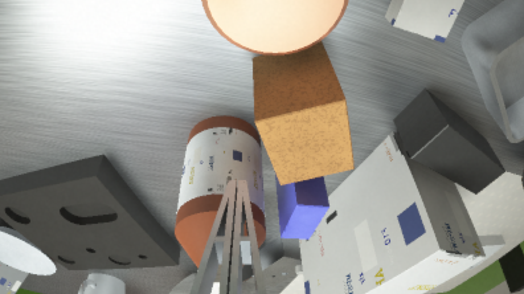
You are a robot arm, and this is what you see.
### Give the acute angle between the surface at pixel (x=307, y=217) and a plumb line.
Around 90°.

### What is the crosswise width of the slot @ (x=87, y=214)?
Around 39 millimeters.

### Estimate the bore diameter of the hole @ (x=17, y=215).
Around 39 millimeters.

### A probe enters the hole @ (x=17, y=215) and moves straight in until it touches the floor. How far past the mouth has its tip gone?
Around 10 millimeters.

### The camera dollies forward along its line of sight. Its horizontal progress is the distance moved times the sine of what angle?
Around 45°.

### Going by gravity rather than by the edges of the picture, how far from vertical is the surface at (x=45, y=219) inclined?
Around 90°.

